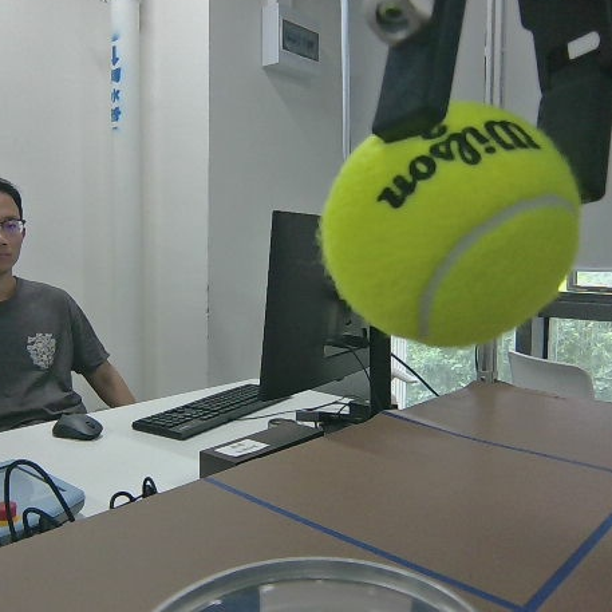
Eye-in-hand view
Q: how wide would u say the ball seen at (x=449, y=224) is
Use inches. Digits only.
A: 2.6
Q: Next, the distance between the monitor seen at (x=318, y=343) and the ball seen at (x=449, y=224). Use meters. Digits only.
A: 1.004
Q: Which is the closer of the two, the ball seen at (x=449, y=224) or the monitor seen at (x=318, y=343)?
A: ball
